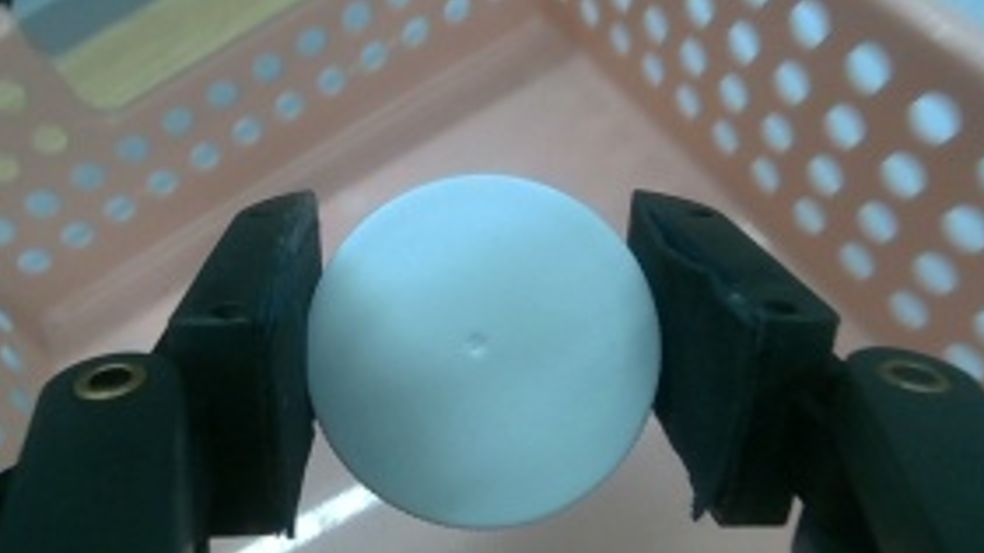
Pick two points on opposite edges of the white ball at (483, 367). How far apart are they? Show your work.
True size: about 4.2 cm
Endpoints: (483, 176), (483, 526)
Apparent size = 526 - 176 = 350 px
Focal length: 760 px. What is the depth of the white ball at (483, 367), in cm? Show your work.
Depth = focal length * true size / apparent size = 760 * 4.2 / 350 = 9.1 cm
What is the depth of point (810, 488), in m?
0.080
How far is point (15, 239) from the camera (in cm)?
21.7
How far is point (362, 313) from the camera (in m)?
0.092
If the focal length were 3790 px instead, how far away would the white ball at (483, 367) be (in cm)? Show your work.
Depth = focal length * true size / apparent size = 3790 * 4.2 / 350 = 45.5 cm
